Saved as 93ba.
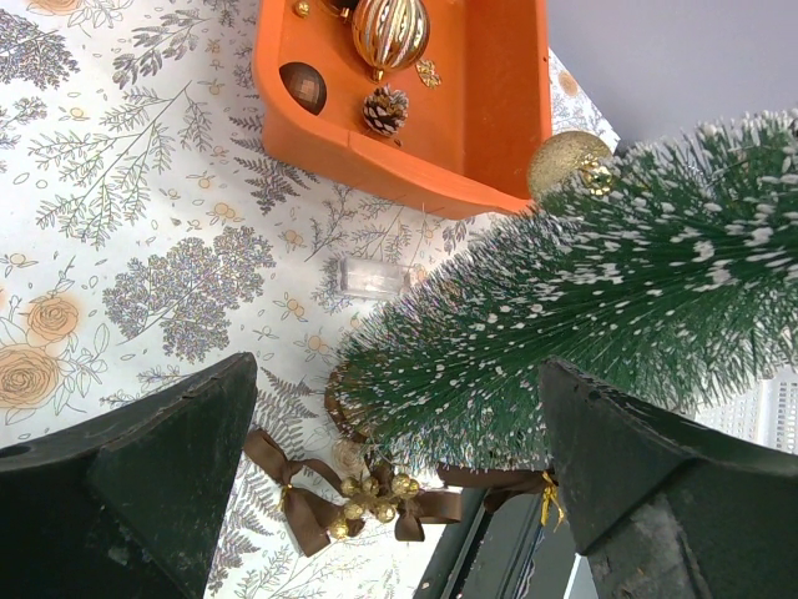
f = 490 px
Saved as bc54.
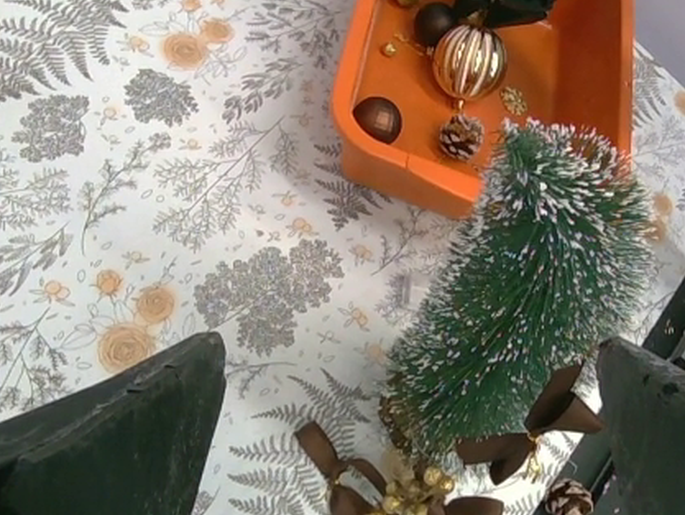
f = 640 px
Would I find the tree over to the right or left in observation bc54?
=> right
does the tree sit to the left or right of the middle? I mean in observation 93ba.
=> right
